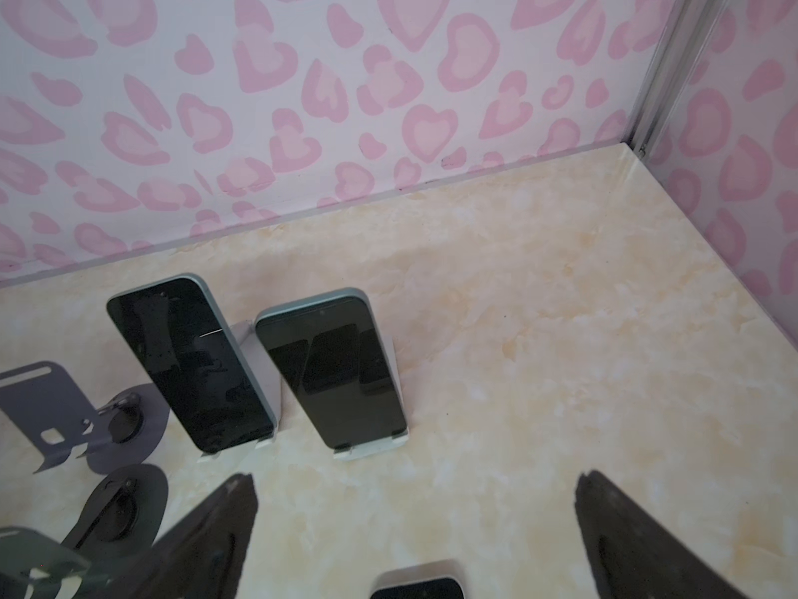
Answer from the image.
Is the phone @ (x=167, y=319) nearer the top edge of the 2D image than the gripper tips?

Yes.

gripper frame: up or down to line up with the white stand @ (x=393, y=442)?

Down.

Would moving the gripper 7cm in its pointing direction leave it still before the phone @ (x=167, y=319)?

Yes.

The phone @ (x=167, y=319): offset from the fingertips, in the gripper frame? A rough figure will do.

Left: 18cm, down: 3cm, forward: 15cm.

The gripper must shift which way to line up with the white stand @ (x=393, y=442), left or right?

Left.

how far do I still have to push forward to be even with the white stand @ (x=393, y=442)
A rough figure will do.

14cm.

